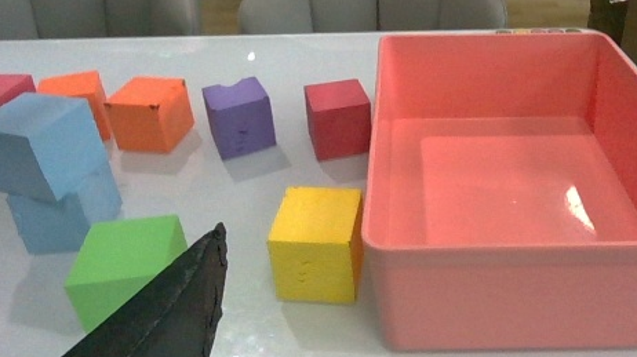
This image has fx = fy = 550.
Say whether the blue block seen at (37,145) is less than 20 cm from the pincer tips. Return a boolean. false
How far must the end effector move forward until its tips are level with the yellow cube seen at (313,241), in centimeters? 20.9 cm more.
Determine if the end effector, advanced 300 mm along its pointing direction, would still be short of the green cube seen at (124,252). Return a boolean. false
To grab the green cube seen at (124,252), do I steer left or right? Left, judging by the image.
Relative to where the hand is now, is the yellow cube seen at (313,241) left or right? My answer: left.
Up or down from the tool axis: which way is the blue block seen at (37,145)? You'd move down.
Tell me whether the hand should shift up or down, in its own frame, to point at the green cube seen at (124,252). It's down in the gripper's frame.
